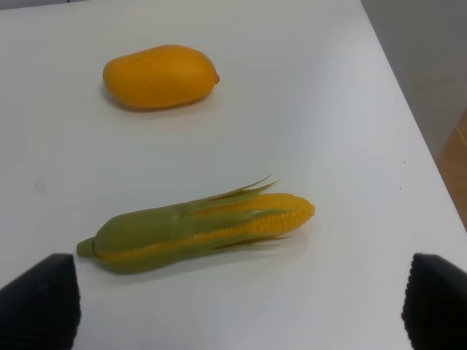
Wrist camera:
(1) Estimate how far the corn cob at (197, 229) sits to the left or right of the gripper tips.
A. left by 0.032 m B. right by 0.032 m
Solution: A
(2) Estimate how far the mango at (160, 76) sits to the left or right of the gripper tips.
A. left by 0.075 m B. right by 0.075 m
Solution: A
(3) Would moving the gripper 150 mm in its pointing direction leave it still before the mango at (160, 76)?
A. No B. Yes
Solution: B
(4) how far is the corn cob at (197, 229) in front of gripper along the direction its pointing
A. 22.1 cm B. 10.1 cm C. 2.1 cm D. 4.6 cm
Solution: A
